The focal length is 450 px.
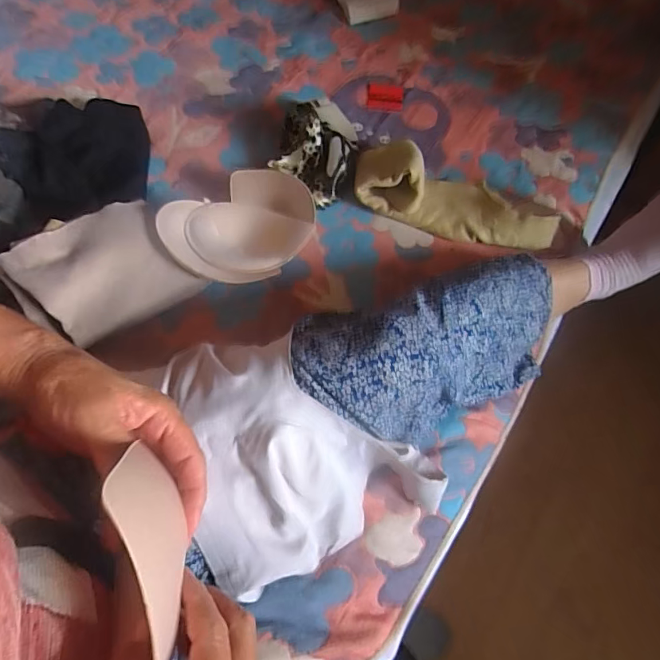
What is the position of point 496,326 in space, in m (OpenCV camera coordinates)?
(0.182, -0.004, 0.491)

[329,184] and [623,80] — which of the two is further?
[623,80]

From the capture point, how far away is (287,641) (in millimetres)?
387

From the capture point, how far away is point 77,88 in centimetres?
74.9

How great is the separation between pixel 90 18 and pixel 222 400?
890mm

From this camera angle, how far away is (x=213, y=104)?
78.2 centimetres

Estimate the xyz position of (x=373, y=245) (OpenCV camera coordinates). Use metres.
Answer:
(0.062, -0.119, 0.630)

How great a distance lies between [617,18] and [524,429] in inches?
35.89

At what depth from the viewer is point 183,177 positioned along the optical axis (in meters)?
0.679

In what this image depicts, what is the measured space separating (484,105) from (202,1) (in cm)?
59.6

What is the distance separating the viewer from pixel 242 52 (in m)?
0.829

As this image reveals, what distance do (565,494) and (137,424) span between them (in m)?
0.944

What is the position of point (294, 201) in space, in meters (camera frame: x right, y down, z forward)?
(-0.047, -0.173, 0.602)

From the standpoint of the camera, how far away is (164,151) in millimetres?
699

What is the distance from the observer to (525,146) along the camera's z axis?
0.737 metres

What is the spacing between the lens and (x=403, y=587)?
42.9 cm

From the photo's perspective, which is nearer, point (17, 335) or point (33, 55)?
point (17, 335)

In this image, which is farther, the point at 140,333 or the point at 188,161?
the point at 188,161

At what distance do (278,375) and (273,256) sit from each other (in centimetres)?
20.7

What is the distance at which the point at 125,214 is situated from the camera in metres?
0.545

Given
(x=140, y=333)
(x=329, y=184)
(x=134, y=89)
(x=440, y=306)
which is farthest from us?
(x=134, y=89)

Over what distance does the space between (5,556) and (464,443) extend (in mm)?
411

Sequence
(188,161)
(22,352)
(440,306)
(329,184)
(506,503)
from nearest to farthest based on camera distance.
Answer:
(22,352) < (440,306) < (329,184) < (188,161) < (506,503)
